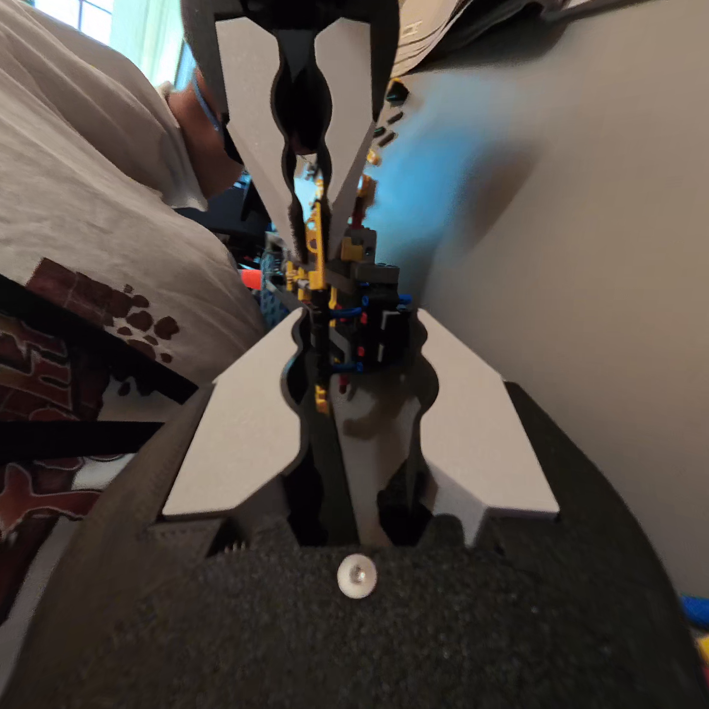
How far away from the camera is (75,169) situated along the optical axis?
0.671 feet

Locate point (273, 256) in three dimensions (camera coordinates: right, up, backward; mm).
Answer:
(-62, 76, -258)

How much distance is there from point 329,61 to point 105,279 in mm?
161

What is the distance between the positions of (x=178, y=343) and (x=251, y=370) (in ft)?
0.454

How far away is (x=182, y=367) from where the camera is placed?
0.682ft

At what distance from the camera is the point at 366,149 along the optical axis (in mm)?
148

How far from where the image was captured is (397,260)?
0.218m

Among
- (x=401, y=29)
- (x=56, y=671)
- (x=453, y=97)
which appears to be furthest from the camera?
(x=401, y=29)

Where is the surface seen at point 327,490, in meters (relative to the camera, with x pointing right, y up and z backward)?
(-0.015, -0.080, -0.199)

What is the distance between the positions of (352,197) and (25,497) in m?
0.181

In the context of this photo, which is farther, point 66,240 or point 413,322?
point 66,240

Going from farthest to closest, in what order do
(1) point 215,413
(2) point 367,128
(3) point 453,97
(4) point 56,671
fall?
(3) point 453,97, (2) point 367,128, (1) point 215,413, (4) point 56,671

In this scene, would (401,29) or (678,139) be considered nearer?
(678,139)

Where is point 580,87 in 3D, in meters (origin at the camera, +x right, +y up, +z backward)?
(0.091, 0.107, -0.128)

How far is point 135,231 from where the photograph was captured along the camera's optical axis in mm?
216

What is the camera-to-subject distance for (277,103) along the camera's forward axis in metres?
0.145

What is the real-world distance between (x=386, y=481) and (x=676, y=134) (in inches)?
6.81

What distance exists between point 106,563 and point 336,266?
0.455ft

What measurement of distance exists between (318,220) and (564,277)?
0.099m

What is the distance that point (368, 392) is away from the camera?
210mm

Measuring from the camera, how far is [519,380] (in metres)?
0.122

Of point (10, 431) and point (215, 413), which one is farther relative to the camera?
point (10, 431)

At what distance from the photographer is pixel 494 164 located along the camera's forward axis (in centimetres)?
16.0
